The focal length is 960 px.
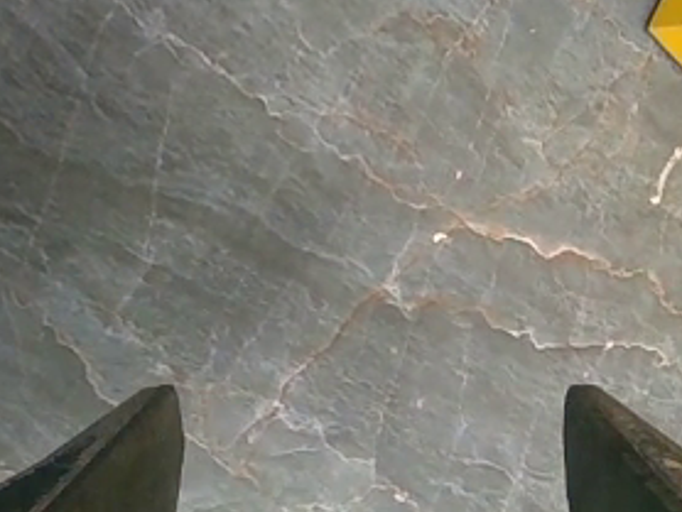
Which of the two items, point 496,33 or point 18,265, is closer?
point 18,265

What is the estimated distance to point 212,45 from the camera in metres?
0.18

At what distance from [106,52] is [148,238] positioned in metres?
0.03

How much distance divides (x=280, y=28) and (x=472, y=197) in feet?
0.19

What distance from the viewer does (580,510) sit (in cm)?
13.3

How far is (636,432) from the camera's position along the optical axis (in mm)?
117

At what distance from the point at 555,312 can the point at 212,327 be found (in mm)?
89

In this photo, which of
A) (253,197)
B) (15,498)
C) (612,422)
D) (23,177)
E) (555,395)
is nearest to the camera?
(15,498)

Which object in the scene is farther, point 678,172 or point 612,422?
point 678,172

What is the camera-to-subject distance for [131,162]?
0.564 ft

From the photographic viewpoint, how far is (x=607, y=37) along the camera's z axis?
22.7 cm

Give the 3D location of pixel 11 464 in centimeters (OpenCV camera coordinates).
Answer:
(-5.7, 3.6, 16.8)

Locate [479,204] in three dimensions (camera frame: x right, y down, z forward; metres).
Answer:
(0.031, -0.011, 0.214)

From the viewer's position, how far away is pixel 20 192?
0.16m

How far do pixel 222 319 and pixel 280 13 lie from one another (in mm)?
59

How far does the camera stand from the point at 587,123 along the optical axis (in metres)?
0.23

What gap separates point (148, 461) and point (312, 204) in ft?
0.25

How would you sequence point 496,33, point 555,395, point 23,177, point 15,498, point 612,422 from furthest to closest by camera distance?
point 555,395
point 496,33
point 23,177
point 612,422
point 15,498

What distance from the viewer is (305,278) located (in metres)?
0.19

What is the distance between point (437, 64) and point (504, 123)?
0.074ft

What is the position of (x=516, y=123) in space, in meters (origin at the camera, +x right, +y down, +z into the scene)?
(0.040, -0.030, 0.216)

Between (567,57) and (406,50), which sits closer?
(406,50)

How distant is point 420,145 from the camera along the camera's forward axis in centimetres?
20.4
